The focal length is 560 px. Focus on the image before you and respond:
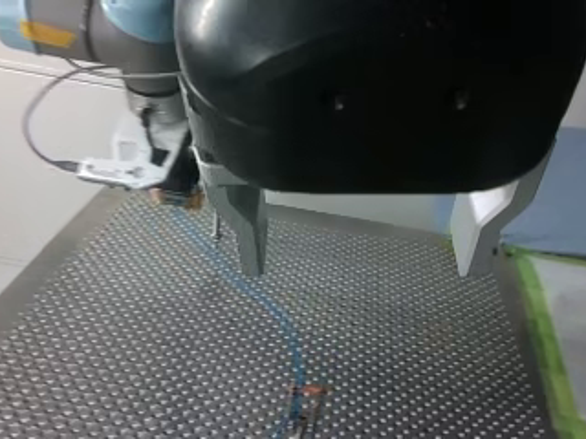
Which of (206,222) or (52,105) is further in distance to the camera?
(52,105)

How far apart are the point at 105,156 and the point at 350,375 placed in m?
1.193

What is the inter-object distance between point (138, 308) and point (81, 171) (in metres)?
0.261

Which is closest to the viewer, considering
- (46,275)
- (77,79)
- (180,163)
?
(180,163)

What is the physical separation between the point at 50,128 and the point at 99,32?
47.18 inches

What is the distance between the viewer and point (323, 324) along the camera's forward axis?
83.7 centimetres

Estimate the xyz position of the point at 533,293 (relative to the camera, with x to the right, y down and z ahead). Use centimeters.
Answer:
(42.9, 13.2, 97.2)

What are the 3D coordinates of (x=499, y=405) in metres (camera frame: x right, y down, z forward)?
(0.277, 0.250, 0.733)

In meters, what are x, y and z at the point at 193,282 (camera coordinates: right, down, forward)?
(-0.159, 0.101, 0.892)

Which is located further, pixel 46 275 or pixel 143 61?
pixel 46 275

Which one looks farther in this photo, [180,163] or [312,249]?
[312,249]

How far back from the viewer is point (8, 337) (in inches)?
29.42

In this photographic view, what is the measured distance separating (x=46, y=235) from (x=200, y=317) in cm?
124.6

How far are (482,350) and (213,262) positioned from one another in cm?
45.5

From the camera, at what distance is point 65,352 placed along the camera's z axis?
2.416 ft

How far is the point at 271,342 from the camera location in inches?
31.17

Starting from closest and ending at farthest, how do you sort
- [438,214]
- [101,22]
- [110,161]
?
1. [101,22]
2. [110,161]
3. [438,214]

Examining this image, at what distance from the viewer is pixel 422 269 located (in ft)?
3.271

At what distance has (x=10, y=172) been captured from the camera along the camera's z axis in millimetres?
1763

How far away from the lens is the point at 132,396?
2.246 feet

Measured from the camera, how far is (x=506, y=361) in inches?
31.86

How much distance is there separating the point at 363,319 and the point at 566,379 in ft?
1.007

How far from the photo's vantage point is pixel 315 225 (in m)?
1.088
